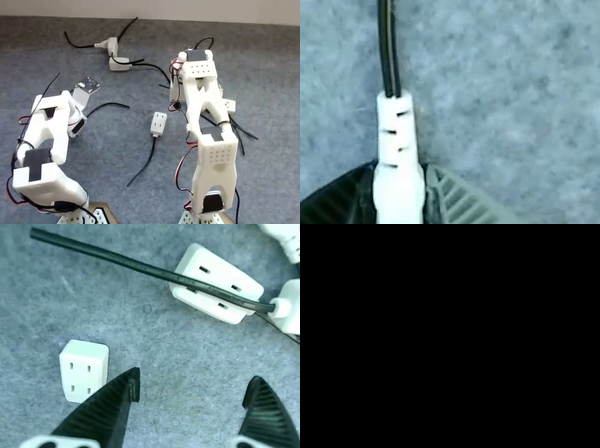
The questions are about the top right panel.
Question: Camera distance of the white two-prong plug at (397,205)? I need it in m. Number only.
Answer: 0.106

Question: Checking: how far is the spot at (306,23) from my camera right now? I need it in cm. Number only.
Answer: 9.4

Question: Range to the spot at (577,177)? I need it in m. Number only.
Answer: 0.111

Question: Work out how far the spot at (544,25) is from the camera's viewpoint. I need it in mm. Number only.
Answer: 96

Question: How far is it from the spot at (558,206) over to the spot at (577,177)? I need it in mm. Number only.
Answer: 8

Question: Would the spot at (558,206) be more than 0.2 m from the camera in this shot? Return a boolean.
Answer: false

